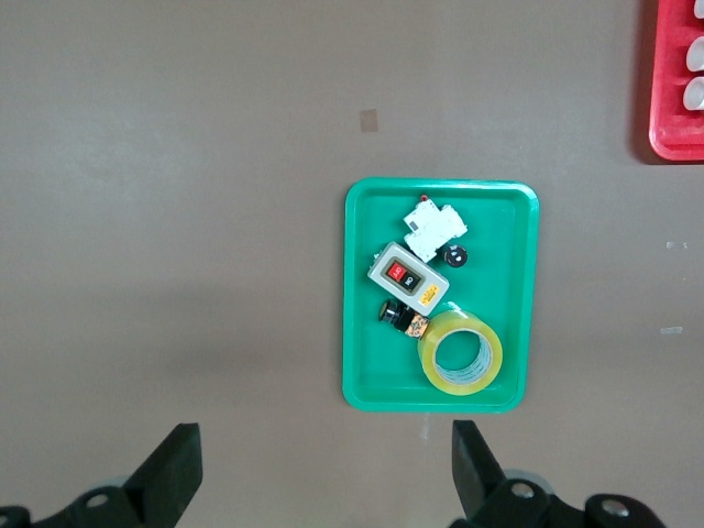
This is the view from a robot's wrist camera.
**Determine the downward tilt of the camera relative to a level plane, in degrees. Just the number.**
83

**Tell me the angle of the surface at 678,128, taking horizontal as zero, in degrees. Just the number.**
2

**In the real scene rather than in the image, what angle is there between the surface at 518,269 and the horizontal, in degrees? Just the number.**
58

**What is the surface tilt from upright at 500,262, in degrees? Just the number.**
89

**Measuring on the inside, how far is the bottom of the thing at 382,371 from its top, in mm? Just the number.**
28

